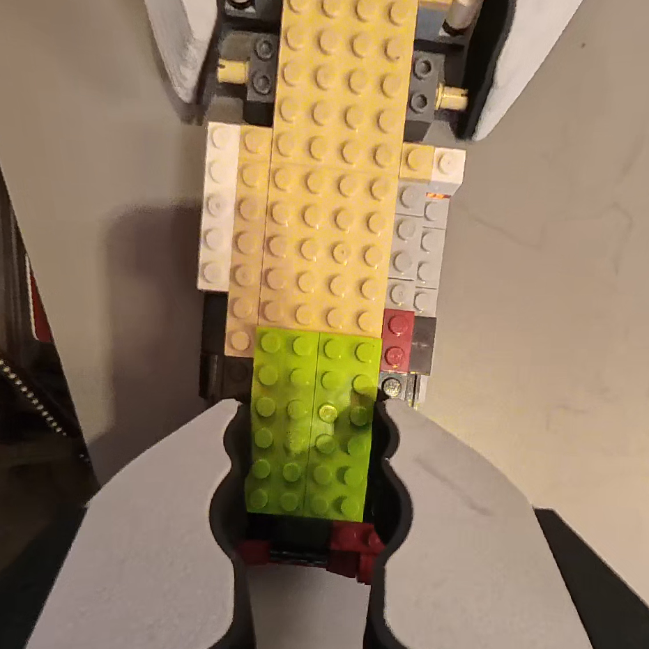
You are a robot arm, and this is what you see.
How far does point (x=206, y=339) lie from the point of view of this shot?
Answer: 15.3 centimeters
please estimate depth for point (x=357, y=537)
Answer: 13.9 centimeters
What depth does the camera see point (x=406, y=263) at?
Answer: 15.4 centimeters
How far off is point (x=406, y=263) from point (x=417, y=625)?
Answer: 10.2 centimeters
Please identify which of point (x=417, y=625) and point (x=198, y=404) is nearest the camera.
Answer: point (x=417, y=625)
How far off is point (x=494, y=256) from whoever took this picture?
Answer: 17.2 centimeters
